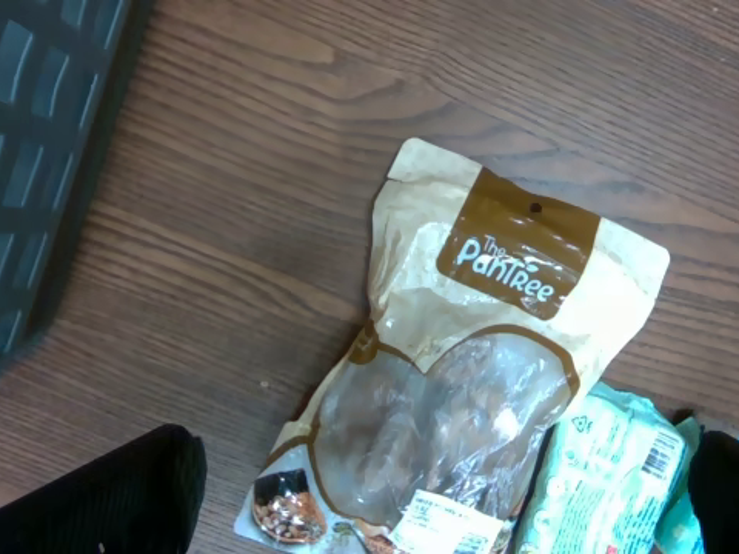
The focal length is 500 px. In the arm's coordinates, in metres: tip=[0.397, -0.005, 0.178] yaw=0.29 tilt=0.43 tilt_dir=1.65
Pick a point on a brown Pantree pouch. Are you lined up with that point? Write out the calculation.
Brown Pantree pouch: pixel (516, 282)
Spot straight below the gripper: (409, 336)
Error right in the image ≈ 0.054 m
Error up in the image ≈ 0.026 m
Image right, in the arm's axes = (cos(yaw), sin(yaw)) = (cos(0.29), sin(0.29)) = (0.958, 0.286)
Image up, in the arm's axes = (-sin(yaw), cos(yaw)) = (-0.286, 0.958)
Move = error right × image right + error up × image up = 0.054 × (0.958, 0.286) + 0.026 × (-0.286, 0.958) = (0.044, 0.040) m
Target = tip + move = (0.397, -0.005) + (0.044, 0.040) = (0.441, 0.035) m
Length of the move = √(0.044² + 0.040²) = 0.059 m
Lined up (within 0.02 m)? 0.059 ≥ 0.02, so no
